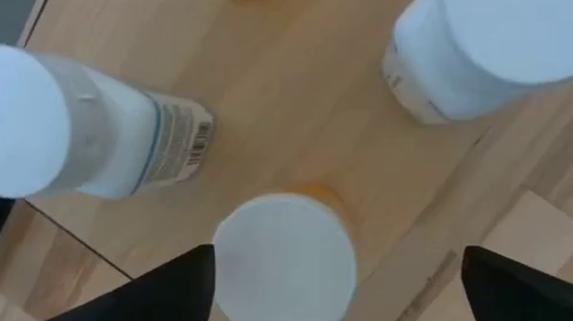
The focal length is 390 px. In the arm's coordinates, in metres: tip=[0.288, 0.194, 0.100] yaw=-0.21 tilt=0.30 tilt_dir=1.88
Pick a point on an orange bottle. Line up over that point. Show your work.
Orange bottle: pixel (284, 265)
Where the gripper would land: (347, 267)
Offset right in the image ≈ -0.017 m
Offset up in the image ≈ 0.000 m
Image right, in the arm's axes = (cos(yaw), sin(yaw)) = (cos(-0.21), sin(-0.21)) = (0.978, -0.208)
Image up, in the arm's axes = (-sin(yaw), cos(yaw)) = (0.208, 0.978)
Move = offset right * image right + offset up * image up = -0.017 * (0.978, -0.208) + 0.000 * (0.208, 0.978) = (-0.017, 0.004) m
Target = tip + move = (0.288, 0.194) + (-0.017, 0.004) = (0.271, 0.198) m
Distance to move = sqrt((-0.017)^2 + 0.004^2) = 0.017 m
Lined up before the move (within 0.02 m)? 0.017 < 0.02, so yes
